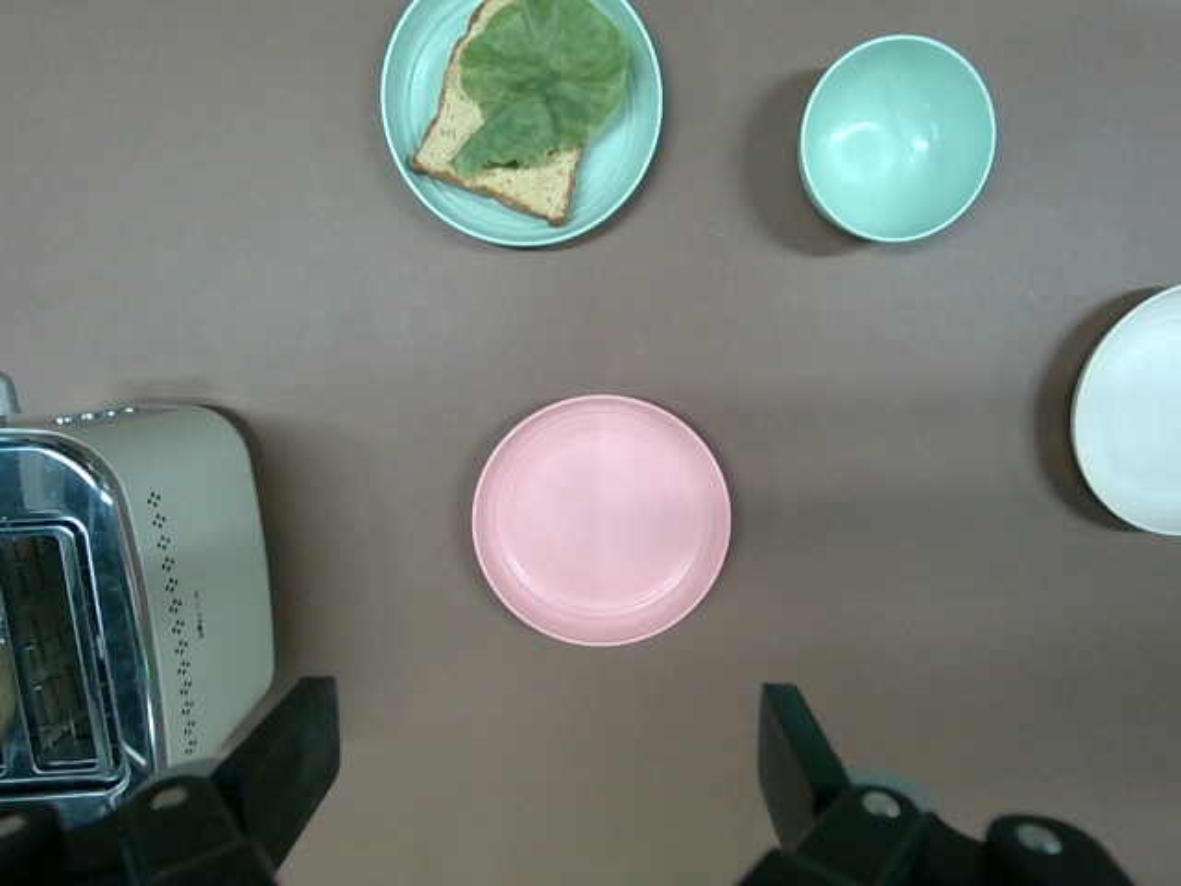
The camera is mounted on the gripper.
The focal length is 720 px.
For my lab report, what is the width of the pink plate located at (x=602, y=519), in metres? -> about 0.200 metres
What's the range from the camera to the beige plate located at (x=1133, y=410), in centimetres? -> about 55.3 centimetres
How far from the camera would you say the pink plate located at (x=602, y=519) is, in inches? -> about 22.4 inches
